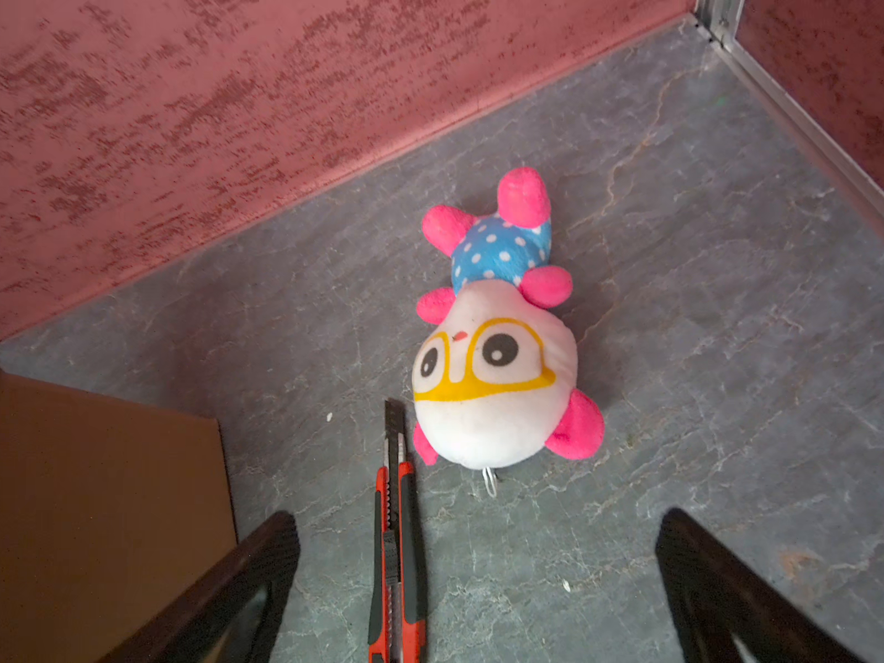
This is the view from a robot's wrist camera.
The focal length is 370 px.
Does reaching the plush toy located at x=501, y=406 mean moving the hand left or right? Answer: I'm going with right.
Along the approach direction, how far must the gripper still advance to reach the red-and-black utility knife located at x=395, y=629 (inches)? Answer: Close to 3.1 in.
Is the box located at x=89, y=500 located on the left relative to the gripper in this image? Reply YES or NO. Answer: YES.
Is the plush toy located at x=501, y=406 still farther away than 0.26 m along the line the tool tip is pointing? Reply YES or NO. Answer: NO.
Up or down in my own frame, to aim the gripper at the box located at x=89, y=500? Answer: It's down in the gripper's frame.
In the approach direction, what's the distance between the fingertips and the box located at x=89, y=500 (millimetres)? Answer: The box located at x=89, y=500: 113 mm.
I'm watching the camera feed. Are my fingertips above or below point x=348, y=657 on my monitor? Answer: The fingertips appear above point x=348, y=657 in the camera image.
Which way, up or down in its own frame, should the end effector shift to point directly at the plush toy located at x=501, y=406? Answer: It's down.
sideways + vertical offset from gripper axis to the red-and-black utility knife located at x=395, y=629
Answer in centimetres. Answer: Go 5.0 cm left and 20.2 cm down.
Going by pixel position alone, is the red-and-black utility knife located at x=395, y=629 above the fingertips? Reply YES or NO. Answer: NO.
